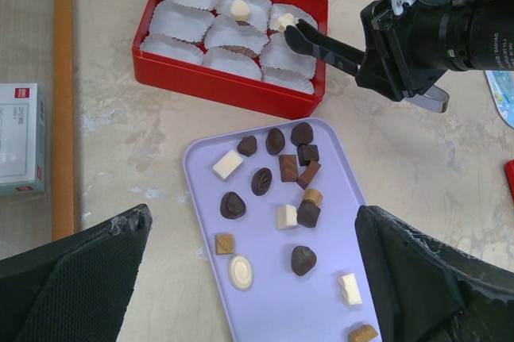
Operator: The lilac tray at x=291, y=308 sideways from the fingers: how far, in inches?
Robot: right 0.9
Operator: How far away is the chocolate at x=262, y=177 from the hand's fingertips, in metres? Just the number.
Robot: 0.282
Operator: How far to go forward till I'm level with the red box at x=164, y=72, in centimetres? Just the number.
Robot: 27.9
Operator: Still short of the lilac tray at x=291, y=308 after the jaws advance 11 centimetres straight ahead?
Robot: No.
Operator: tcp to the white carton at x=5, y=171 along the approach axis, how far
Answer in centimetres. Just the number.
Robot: 11.9
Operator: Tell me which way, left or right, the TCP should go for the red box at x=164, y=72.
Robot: left
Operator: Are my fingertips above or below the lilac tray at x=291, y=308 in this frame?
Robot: Above.
